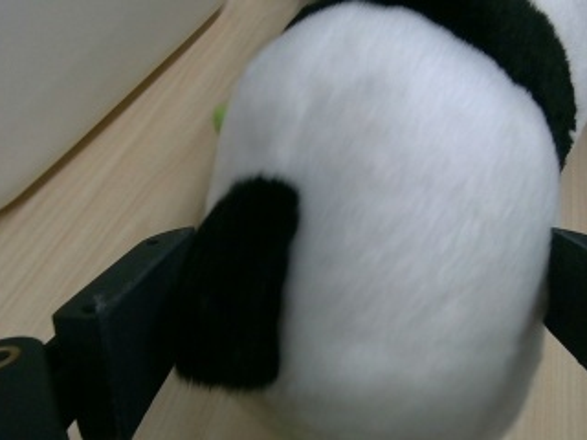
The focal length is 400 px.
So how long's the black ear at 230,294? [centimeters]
around 4.6 cm
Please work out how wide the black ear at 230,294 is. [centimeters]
2.2 cm, roughly.
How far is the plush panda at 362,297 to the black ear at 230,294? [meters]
It's about 0.028 m.
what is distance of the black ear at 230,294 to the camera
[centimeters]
About 8.1 cm from the camera.
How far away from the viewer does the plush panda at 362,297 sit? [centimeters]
It's about 8.8 cm away.
